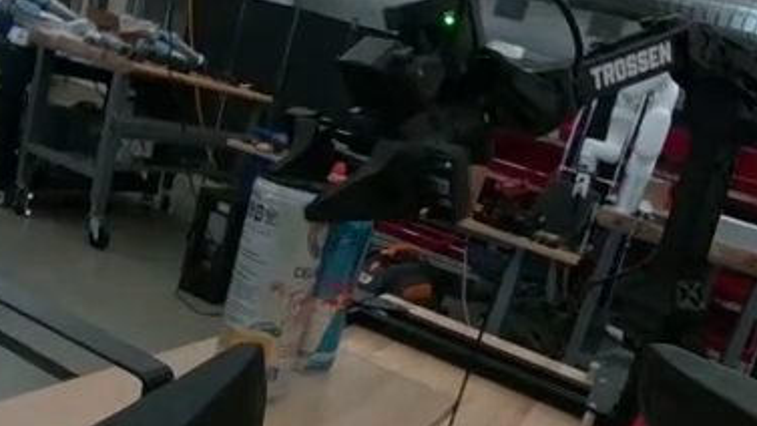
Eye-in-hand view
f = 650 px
In the gripper's forward direction, the gap from the tips to the white can at pixel x=270, y=280 measures 12.3 inches.
In this image, the white can at pixel x=270, y=280 sits on the gripper's left.
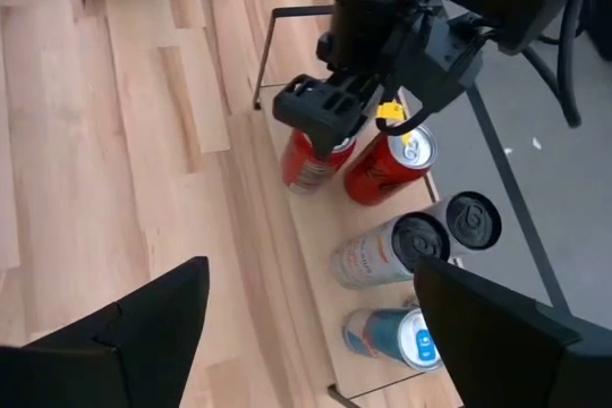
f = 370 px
In the gripper's forward direction, the gap from the tips to the dark-topped can measures 8.3 inches.
In this image, the dark-topped can sits on the gripper's right.
